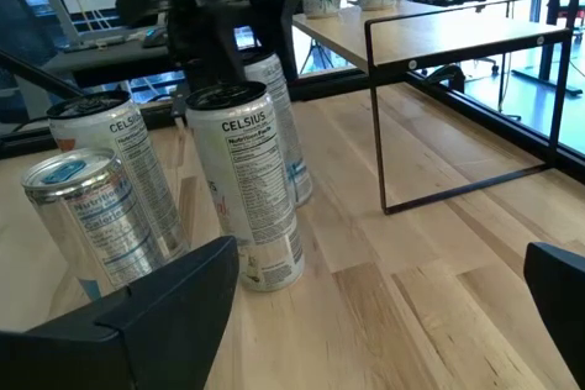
Question: Reading the scene right to left like a line of text, which comes first, the white can located at (262,62) or the slim can located at (94,120)?
Answer: the white can

Question: Reading the objects left to right like words in a sentence, does the white can located at (262,62) come before or after the slim can located at (94,120)?
Answer: after

